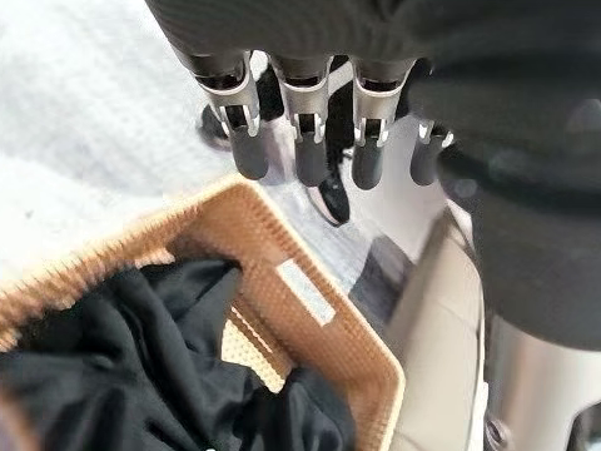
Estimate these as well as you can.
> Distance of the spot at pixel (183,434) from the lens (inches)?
about 9.8 in
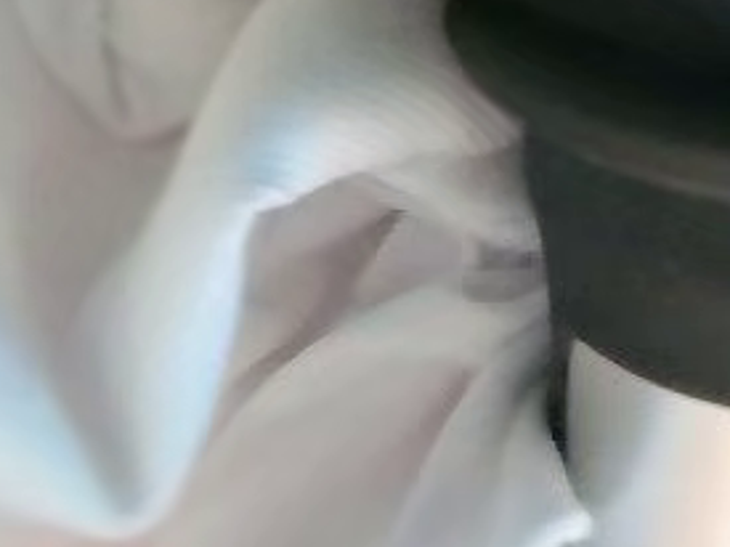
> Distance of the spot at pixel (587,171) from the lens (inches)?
about 2.7 in
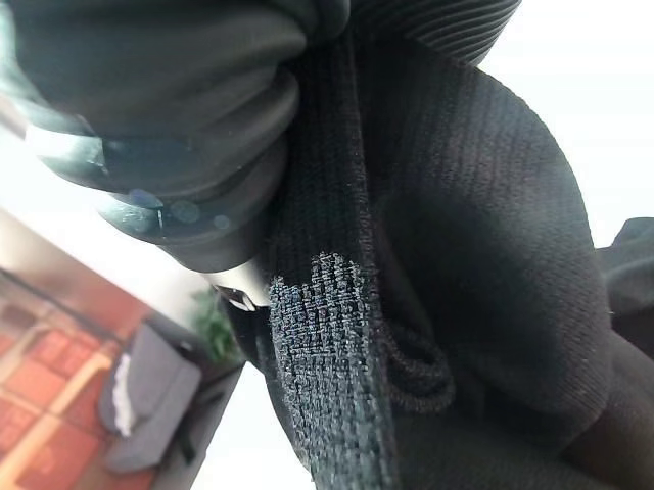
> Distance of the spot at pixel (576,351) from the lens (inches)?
about 2.5 in
